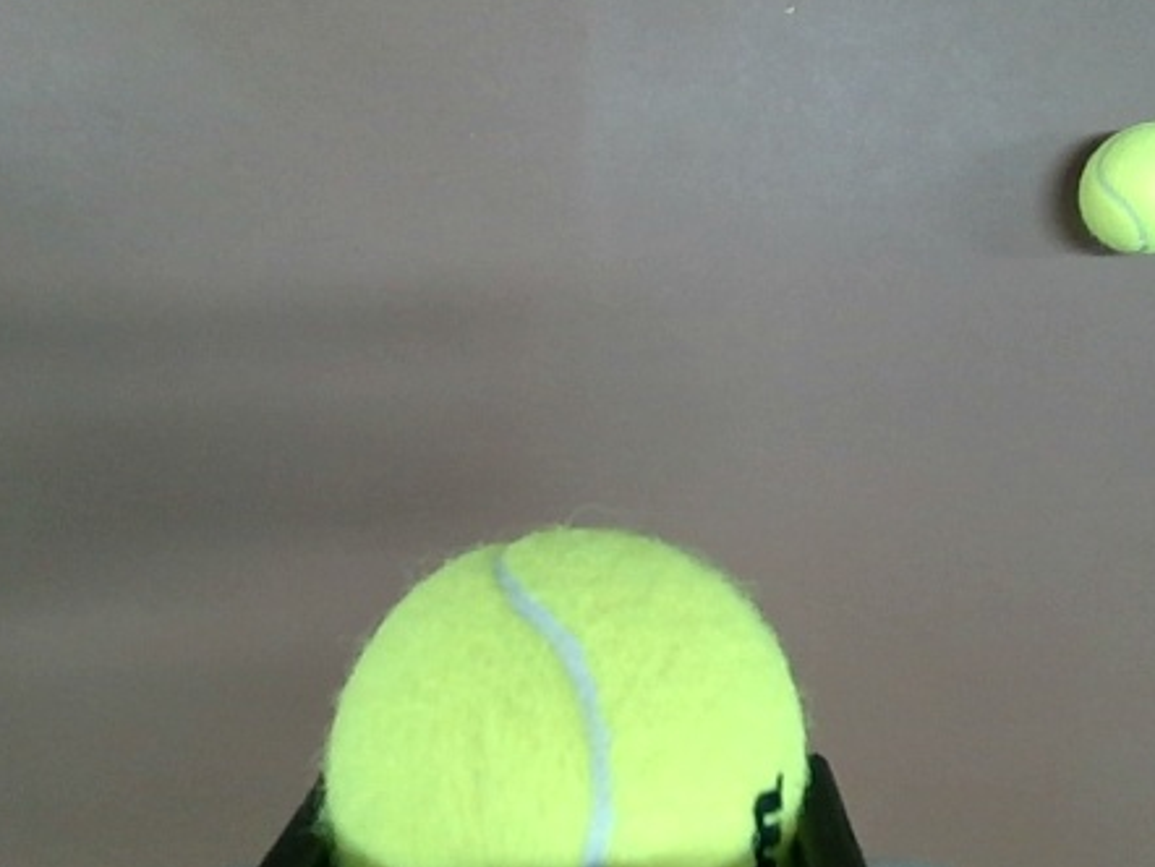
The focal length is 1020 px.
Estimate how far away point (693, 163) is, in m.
0.556
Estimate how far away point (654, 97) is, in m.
0.547
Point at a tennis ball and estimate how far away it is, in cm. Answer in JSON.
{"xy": [565, 763], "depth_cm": 12.3}
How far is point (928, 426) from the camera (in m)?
0.595
